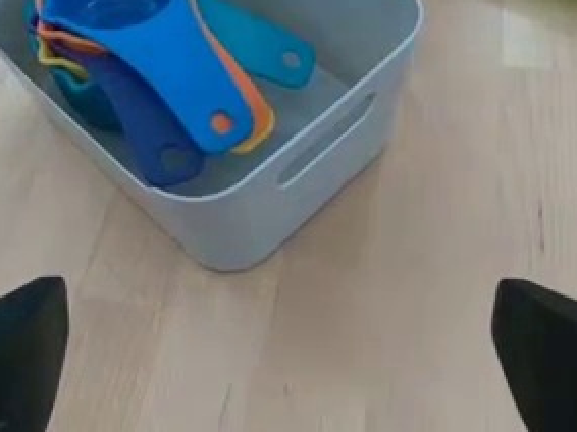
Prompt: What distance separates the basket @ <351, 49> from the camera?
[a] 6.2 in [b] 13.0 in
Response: b

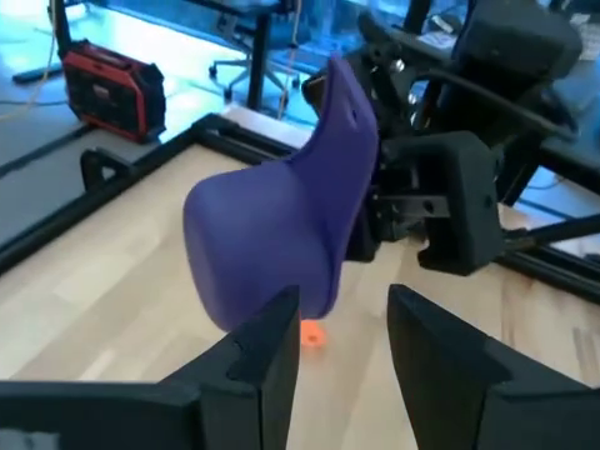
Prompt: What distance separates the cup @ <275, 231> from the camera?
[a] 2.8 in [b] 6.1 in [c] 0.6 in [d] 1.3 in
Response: b

